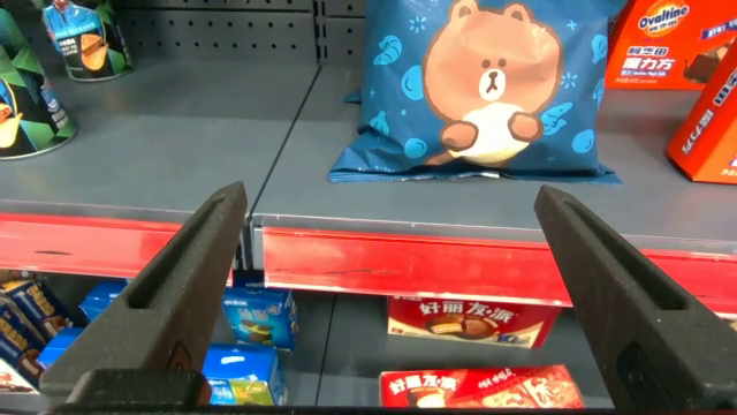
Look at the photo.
How much distance separates the camera from the red rail at (461, 248)? Round it. Use a full sentence. Answer: From where the picture was taken, the red rail at (461, 248) is about 24 centimeters away.
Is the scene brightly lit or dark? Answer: Fairly brightly lit
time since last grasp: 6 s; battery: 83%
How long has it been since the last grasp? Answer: It has been 6 seconds since the last grasp.
From the camera, how far is pixel (124, 258)? Round it. Use a full sentence. Answer: From the viewpoint of this photo, pixel (124, 258) is 26 centimeters away.
Find the depth of pixel (647, 126). Round it. Use a full sentence. Answer: From the lens, pixel (647, 126) is about 35 centimeters away.
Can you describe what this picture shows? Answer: A gripper is held in front of grey store shelves with red edges, stocked with packaged snacks, including a blue bag with a cartoon bear on it.
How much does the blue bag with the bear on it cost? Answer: Can't tell from the photo
what is distance of pixel (334, 285) to the camera
Round it. Use a full sentence. Answer: Pixel (334, 285) has a depth from the camera of 25 centimeters.
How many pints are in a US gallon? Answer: There are 8 pints in a US gallon.
